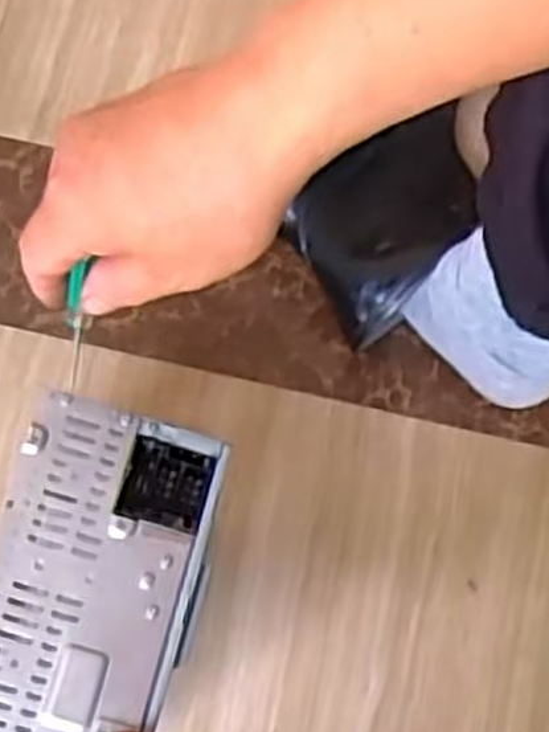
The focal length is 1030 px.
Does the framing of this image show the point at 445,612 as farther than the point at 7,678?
Yes

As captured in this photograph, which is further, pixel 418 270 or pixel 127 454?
pixel 418 270

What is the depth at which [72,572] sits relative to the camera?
490mm

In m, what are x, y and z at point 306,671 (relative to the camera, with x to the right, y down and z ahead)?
(0.022, 0.204, 0.674)

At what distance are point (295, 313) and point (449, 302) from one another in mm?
123

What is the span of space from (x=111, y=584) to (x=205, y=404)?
25.0 centimetres

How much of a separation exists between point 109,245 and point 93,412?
0.520ft

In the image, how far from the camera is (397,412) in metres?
0.75

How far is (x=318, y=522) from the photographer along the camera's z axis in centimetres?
71.0

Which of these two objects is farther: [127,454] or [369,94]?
[127,454]

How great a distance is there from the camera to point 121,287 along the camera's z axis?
0.41 meters

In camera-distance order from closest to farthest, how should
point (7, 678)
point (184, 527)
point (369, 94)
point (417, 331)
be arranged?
1. point (369, 94)
2. point (7, 678)
3. point (184, 527)
4. point (417, 331)

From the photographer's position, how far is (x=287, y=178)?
0.36 metres

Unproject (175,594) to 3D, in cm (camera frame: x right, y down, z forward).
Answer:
(-4.9, 11.3, 49.8)

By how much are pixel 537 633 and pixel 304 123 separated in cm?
46.5

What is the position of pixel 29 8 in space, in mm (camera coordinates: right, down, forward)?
(-196, -281, 848)

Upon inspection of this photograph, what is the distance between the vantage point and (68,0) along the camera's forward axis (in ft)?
2.78

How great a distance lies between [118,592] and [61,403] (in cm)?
10.0

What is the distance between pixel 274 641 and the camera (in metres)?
0.68

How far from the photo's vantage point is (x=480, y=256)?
671 millimetres

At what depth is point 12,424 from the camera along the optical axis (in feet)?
2.34

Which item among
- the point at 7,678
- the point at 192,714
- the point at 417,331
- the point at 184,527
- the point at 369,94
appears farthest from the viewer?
the point at 417,331

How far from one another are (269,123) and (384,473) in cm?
41.3
